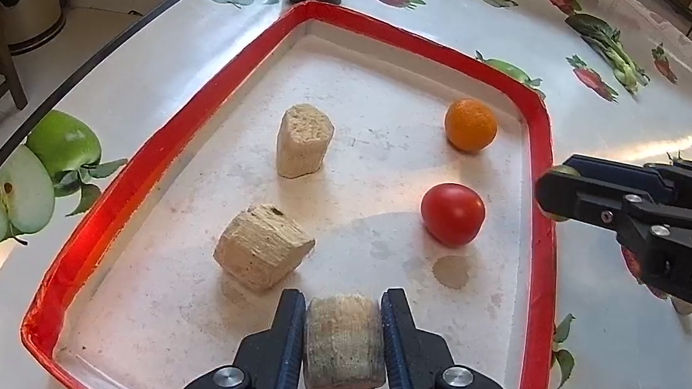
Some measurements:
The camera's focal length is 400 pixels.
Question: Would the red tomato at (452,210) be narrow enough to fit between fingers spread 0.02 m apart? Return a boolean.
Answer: False

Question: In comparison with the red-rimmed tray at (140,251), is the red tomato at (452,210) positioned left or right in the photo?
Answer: Right.

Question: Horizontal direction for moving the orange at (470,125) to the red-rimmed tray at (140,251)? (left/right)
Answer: Left.

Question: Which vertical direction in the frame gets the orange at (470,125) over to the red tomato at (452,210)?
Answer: Down.

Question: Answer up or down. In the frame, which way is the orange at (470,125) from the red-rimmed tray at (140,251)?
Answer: Up.

